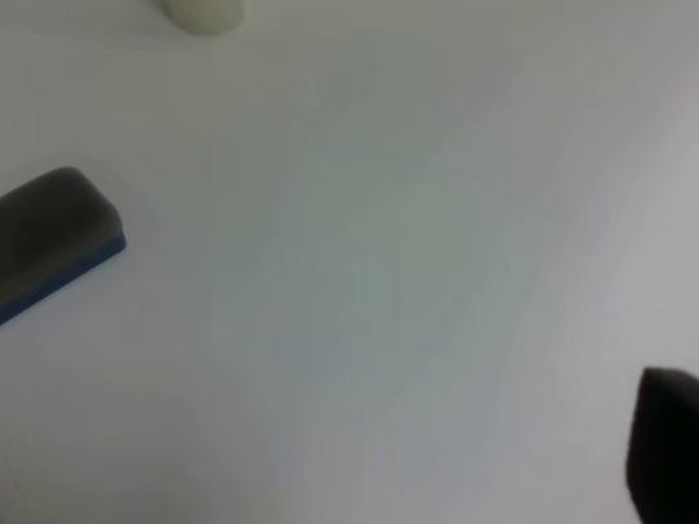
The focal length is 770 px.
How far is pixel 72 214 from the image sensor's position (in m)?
0.270

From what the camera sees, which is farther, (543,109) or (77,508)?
(543,109)

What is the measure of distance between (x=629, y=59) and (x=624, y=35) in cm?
1.5

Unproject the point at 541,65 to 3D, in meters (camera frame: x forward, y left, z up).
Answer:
(0.345, -0.085, 0.087)

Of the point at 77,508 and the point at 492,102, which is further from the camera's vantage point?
the point at 492,102

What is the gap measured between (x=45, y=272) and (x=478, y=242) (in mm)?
154

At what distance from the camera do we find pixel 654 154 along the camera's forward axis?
0.326 meters

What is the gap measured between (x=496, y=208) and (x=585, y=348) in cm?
6.3

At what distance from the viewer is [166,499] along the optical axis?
0.237 metres

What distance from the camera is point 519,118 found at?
0.328 m

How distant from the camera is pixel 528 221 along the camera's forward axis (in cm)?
30.2

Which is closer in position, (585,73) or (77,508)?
(77,508)

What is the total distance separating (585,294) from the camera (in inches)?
11.34

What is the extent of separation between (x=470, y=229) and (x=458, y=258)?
0.015m

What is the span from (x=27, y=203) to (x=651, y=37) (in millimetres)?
279

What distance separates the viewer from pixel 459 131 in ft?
1.056

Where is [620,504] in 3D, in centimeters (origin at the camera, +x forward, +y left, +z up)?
(25.0, -8.6, -7.6)

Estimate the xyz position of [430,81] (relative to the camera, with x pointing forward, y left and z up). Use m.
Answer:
(0.334, -0.035, 0.078)

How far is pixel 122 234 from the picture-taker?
10.77 inches

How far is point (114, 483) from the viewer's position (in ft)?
0.780

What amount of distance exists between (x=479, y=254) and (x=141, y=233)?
0.411 feet
